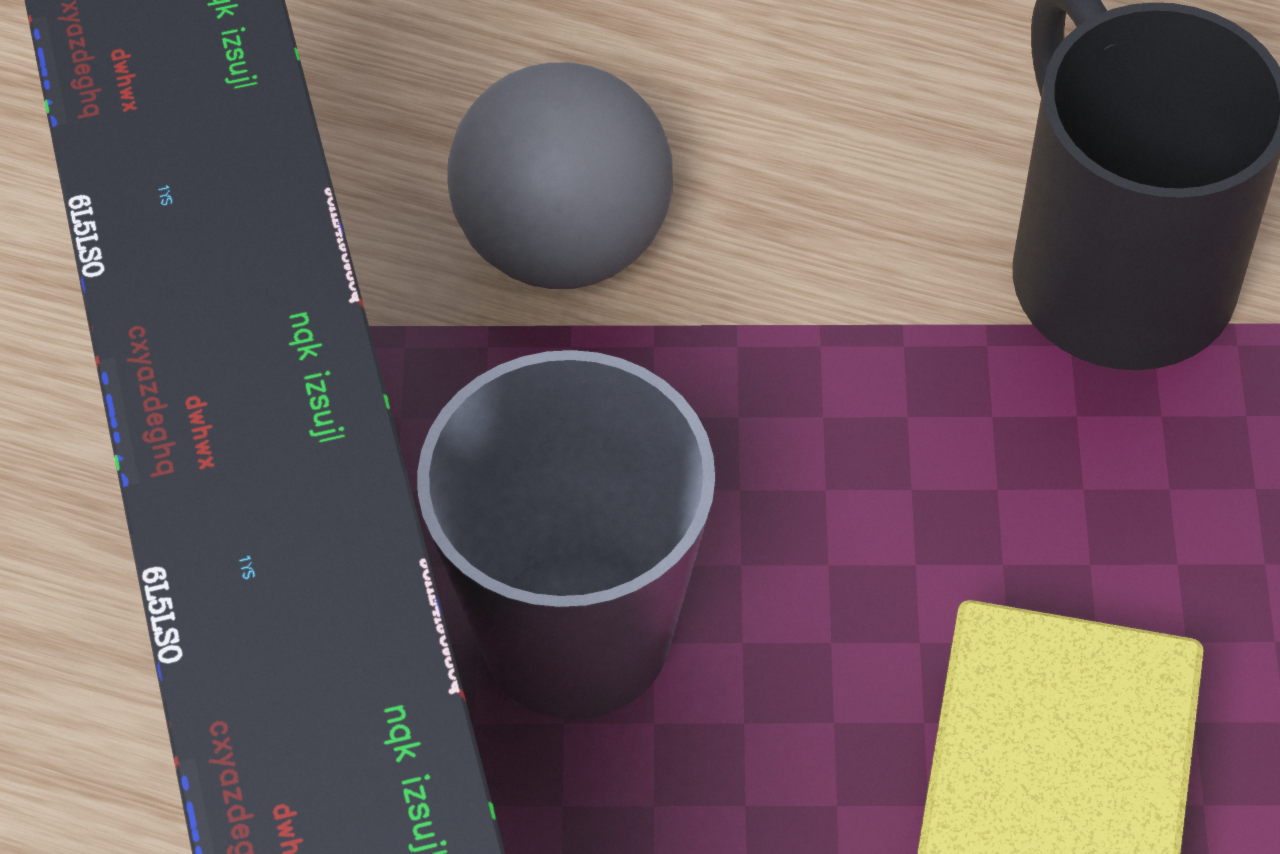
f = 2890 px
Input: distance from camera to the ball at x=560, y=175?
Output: approximately 0.82 m
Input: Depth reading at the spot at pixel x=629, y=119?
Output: approximately 0.83 m
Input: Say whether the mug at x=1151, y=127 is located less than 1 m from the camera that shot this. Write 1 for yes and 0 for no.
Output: 1
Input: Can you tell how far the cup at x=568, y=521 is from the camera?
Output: approximately 0.81 m
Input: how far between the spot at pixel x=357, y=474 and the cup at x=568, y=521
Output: approximately 0.22 m
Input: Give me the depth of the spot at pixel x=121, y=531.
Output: approximately 0.83 m
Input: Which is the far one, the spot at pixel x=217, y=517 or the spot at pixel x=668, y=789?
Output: the spot at pixel x=668, y=789
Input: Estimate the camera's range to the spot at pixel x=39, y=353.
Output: approximately 0.86 m
